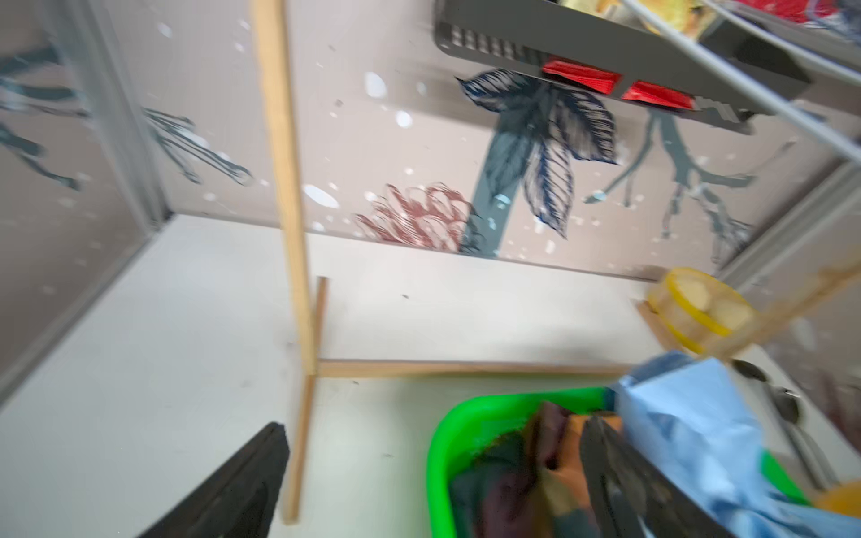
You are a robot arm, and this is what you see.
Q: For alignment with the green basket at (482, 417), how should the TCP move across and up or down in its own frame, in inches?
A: You'd move 2.1 in right and 6.7 in down.
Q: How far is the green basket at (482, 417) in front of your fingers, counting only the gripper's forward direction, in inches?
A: That'd be 5.4 in.
